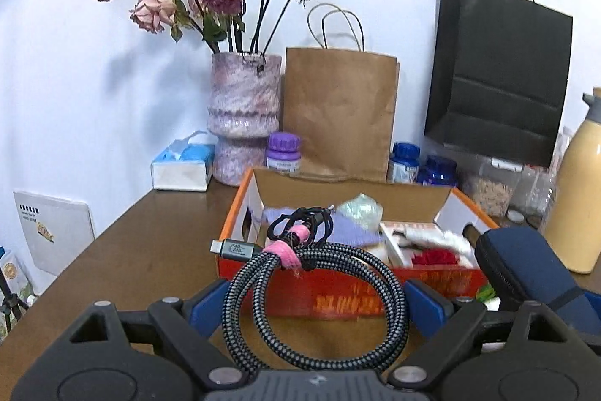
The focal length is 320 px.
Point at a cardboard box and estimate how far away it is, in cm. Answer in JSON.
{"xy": [319, 293], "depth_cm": 27.2}
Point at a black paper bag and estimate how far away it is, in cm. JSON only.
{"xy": [502, 47], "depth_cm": 44.4}
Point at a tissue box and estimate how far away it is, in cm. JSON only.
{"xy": [186, 173], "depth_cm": 51.1}
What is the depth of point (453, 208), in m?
0.471
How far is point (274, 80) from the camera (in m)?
0.509
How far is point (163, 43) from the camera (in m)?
0.560
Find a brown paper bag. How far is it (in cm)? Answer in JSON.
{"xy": [338, 94], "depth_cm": 53.2}
